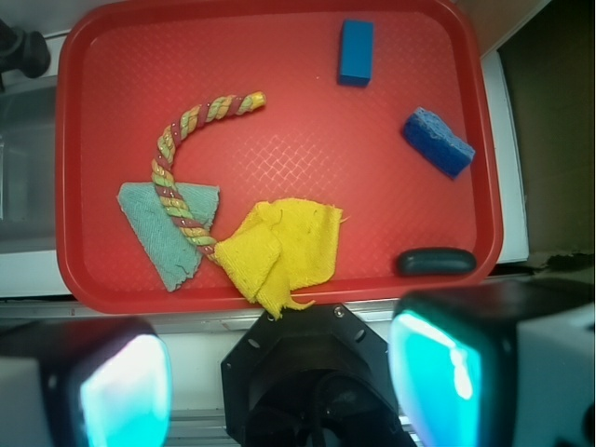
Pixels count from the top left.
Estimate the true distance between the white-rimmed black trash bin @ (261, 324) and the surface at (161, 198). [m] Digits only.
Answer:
not in view
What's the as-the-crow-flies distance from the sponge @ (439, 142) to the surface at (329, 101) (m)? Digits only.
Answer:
0.102
